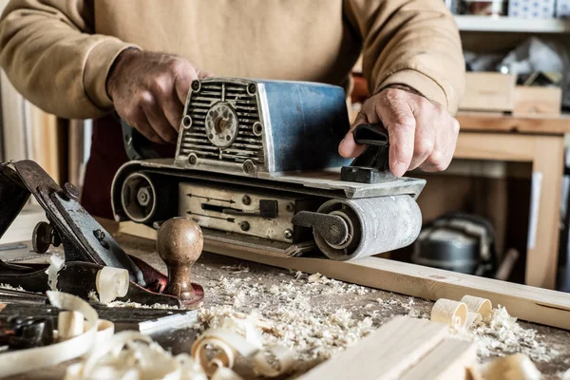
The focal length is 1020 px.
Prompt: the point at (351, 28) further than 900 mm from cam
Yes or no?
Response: yes

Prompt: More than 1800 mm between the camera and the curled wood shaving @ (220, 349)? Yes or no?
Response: no

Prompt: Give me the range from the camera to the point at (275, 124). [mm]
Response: The distance from the camera to the point at (275, 124) is 1151 mm.

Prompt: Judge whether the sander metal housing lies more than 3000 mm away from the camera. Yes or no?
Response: no

